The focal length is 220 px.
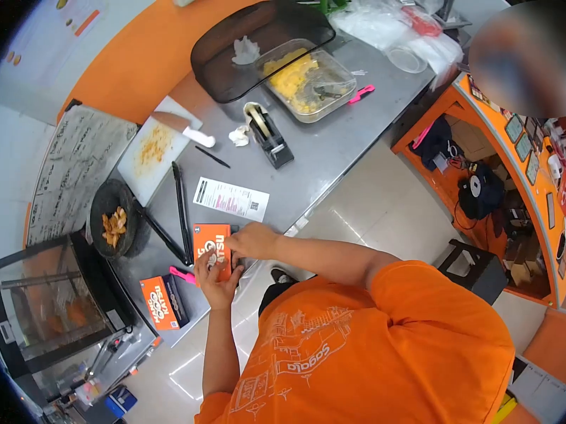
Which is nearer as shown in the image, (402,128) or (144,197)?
(144,197)

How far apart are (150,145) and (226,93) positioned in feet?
1.049

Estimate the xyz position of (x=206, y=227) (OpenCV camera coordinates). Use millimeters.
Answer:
(-198, 40, 534)

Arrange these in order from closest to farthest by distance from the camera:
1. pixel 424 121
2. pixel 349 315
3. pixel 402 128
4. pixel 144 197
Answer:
1. pixel 349 315
2. pixel 144 197
3. pixel 424 121
4. pixel 402 128

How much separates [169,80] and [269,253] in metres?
0.792

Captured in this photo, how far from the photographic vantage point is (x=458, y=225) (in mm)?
1100

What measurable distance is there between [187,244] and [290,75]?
58.5 cm

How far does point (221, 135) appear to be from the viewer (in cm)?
62.2

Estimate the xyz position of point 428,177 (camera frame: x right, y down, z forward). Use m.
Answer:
(0.929, -0.224, 1.153)

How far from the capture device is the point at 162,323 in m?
0.530

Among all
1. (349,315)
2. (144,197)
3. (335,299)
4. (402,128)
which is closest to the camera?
(349,315)

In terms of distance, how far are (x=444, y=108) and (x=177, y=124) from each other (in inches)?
40.74

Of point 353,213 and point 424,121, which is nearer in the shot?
point 424,121

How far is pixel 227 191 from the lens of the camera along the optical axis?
594 mm

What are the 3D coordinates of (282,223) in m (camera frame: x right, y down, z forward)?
(-0.002, 0.032, 0.578)

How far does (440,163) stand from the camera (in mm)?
1081

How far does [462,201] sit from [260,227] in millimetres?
1351

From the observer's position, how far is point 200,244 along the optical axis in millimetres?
538

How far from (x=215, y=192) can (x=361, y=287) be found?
1.491ft

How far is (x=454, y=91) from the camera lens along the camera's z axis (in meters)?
0.525

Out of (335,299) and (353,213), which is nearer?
(335,299)

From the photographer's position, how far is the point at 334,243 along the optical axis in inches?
16.88

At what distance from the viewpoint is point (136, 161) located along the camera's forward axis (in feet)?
2.076
